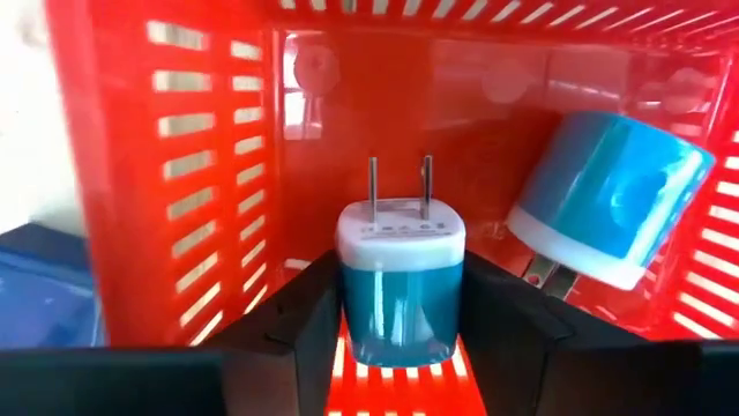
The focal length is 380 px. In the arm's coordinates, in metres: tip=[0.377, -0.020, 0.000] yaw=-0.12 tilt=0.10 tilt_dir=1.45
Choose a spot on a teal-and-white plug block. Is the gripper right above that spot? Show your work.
Teal-and-white plug block: pixel (401, 295)
Going straight down, the gripper lands at: (404, 268)
Offset right in the picture: about -0.002 m
Offset up in the picture: about 0.002 m
Picture right, in the arm's axes = (cos(yaw), sin(yaw)) = (cos(-0.12), sin(-0.12)) = (0.993, -0.120)
Picture up, in the arm's axes = (-sin(yaw), cos(yaw)) = (0.120, 0.993)
Move = offset right * picture right + offset up * picture up = -0.002 * (0.993, -0.120) + 0.002 * (0.120, 0.993) = (-0.002, 0.002) m
Target = tip + move = (0.377, -0.020) + (-0.002, 0.002) = (0.375, -0.018) m
Distance to move = sqrt((-0.002)^2 + 0.002^2) = 0.003 m
Lined up (within 0.02 m)? 0.003 < 0.02, so yes
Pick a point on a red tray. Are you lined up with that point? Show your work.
Red tray: pixel (173, 173)
Going straight down, the gripper lands at: (404, 268)
Offset right in the picture: about -0.045 m
Offset up in the picture: about 0.034 m
Picture right, in the arm's axes = (cos(yaw), sin(yaw)) = (cos(-0.12), sin(-0.12)) = (0.993, -0.120)
Picture up, in the arm's axes = (-sin(yaw), cos(yaw)) = (0.120, 0.993)
Move = offset right * picture right + offset up * picture up = -0.045 * (0.993, -0.120) + 0.034 * (0.120, 0.993) = (-0.041, 0.039) m
Target = tip + move = (0.377, -0.020) + (-0.041, 0.039) = (0.336, 0.019) m
Distance to move = sqrt((-0.041)^2 + 0.039^2) = 0.057 m
Lined up (within 0.02 m)? 0.057 >= 0.02, so no
